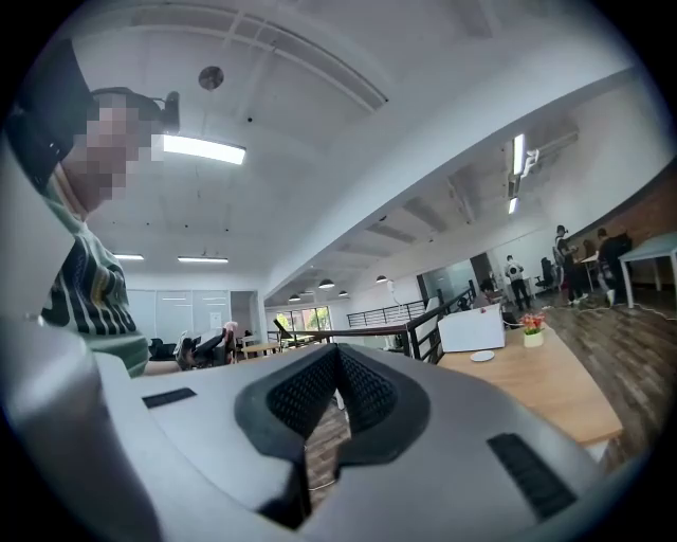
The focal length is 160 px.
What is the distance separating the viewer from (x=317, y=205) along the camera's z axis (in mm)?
2506

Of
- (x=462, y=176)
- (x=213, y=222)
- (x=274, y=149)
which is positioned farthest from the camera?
(x=213, y=222)

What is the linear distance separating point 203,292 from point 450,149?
19.487 feet

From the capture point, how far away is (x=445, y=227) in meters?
5.634

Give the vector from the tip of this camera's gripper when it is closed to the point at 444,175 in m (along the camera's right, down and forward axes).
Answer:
(0.915, -0.853, 1.012)

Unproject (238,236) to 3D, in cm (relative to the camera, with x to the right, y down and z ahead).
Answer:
(-300.1, -92.8, 424.1)

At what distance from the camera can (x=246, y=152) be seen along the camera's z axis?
6.453 feet

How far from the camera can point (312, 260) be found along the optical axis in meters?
2.661

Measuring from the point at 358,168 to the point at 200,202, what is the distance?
3.302 metres

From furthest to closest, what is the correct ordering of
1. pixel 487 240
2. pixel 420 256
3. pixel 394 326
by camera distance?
pixel 420 256
pixel 487 240
pixel 394 326

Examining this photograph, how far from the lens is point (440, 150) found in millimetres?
1010

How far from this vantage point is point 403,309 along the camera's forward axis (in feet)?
24.008

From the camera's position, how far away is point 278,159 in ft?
7.362

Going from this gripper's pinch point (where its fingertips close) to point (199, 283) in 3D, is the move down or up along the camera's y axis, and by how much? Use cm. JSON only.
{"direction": "down", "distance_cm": 40.5}

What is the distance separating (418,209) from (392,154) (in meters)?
3.421

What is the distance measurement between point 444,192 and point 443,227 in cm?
256.9

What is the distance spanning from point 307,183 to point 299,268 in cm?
161.6

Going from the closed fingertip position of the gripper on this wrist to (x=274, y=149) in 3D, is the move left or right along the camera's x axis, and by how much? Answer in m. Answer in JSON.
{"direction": "left", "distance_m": 1.005}

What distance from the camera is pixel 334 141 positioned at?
83.19 inches

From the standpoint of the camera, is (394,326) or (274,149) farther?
(274,149)

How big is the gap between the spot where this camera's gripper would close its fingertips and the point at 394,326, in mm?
1499

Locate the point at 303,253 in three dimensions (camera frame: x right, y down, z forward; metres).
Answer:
(-0.654, -0.256, 2.808)

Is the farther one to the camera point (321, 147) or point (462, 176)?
point (462, 176)

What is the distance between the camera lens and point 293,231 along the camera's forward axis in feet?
10.679

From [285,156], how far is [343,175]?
43.44 inches

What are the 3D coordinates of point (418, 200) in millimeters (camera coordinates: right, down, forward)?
(2115, -1806, 3853)

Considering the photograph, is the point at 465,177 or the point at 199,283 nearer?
the point at 465,177
